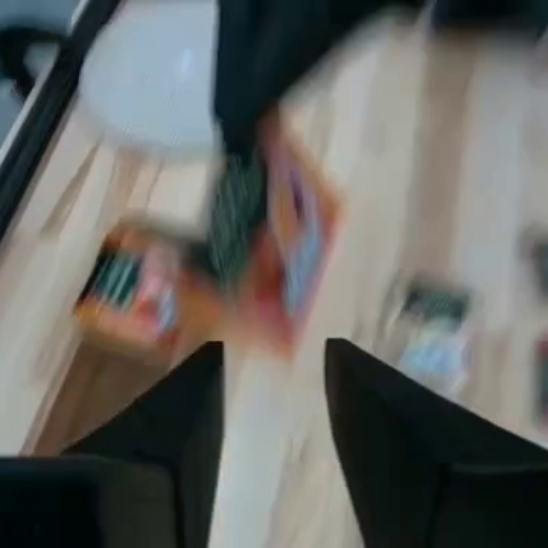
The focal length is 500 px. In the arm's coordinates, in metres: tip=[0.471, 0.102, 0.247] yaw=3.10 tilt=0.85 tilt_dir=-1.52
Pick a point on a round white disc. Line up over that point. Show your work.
Round white disc: at (151, 76)
Spot straight below the gripper: (286, 485)
Error right in the image ≈ -0.108 m
Error up in the image ≈ 0.349 m
Image right, in the arm's axes = (cos(yaw), sin(yaw)) = (cos(3.10), sin(3.10)) = (-0.999, 0.042)
Image up, in the arm's axes = (-sin(yaw), cos(yaw)) = (-0.042, -0.999)
Move = error right × image right + error up × image up = -0.108 × (-0.999, 0.042) + 0.349 × (-0.042, -0.999) = (0.093, -0.353) m
Target = tip + move = (0.471, 0.102) + (0.093, -0.353) = (0.564, -0.251) m
Length of the move = √(0.093² + (-0.353)²) = 0.365 m
Lined up to begin with (within 0.02 m)? 0.365 ≥ 0.02, so no
